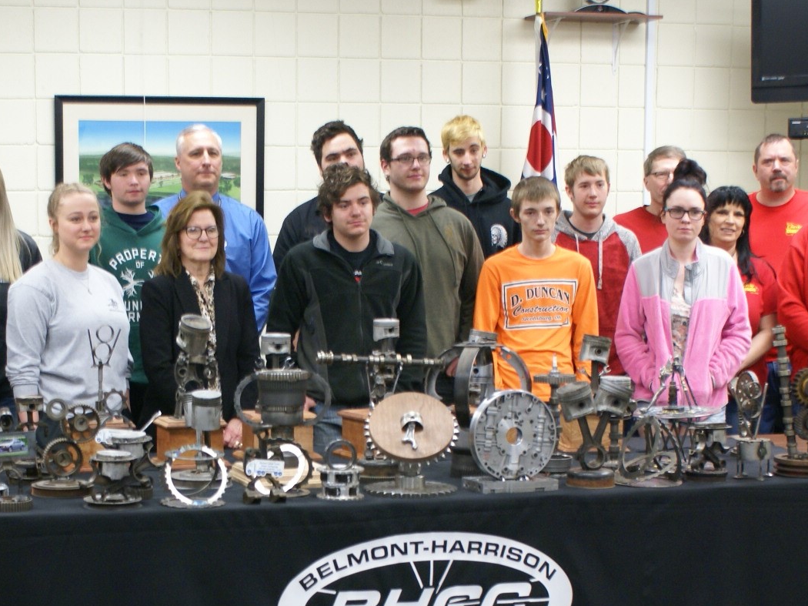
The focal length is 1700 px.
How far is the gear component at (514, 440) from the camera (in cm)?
525.0
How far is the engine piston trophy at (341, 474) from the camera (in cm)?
496.1
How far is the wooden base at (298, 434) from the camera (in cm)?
559.6
